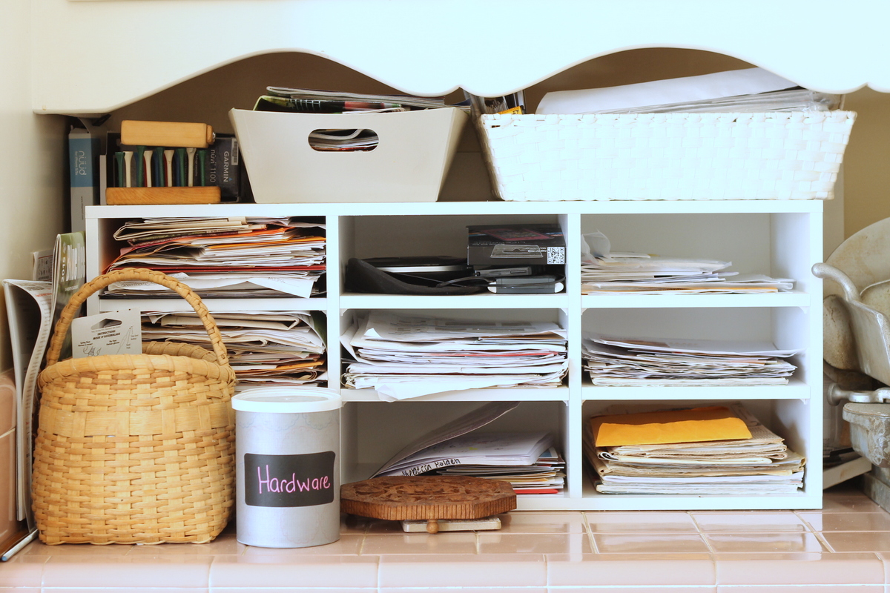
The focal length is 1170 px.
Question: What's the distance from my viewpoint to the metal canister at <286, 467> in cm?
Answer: 114

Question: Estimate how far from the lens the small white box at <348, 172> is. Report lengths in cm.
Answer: 126

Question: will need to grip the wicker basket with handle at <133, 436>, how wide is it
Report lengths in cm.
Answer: 19

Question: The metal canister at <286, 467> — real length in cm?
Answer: 16

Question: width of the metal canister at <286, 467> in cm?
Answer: 10

